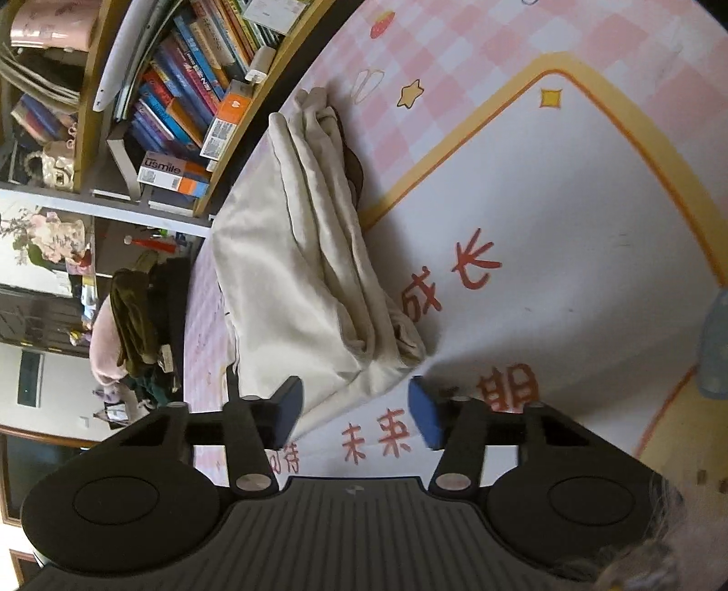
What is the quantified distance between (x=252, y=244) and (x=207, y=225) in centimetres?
42.1

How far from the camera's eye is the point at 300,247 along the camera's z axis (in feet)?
0.731

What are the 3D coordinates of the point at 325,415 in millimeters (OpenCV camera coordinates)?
(-19, 74, 213)

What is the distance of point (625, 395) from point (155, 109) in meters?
0.696

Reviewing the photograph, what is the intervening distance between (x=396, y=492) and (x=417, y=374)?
0.367 feet

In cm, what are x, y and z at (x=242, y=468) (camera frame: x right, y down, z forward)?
(-2.2, 3.4, 6.0)

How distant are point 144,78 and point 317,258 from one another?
522 millimetres

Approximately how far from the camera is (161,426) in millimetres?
75

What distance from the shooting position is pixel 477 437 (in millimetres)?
73

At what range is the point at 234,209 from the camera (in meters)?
0.398

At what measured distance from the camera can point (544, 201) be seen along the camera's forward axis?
0.120 m

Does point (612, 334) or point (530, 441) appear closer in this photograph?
point (530, 441)

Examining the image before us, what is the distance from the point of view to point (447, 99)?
0.171 meters

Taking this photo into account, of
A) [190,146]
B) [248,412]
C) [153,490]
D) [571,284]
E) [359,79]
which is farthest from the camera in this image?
[190,146]

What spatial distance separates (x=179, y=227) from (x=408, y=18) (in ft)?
1.987

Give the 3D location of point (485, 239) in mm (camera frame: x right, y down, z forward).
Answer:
(59, -28, 143)

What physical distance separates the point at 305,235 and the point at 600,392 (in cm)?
19.4

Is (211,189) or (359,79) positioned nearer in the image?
(359,79)

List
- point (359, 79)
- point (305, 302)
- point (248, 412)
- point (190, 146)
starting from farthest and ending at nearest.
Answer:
point (190, 146) → point (359, 79) → point (305, 302) → point (248, 412)

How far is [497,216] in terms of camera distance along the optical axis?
0.139 metres

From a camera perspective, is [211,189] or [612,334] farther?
[211,189]

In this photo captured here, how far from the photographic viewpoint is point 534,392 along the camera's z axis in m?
0.113

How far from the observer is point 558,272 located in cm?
11.3
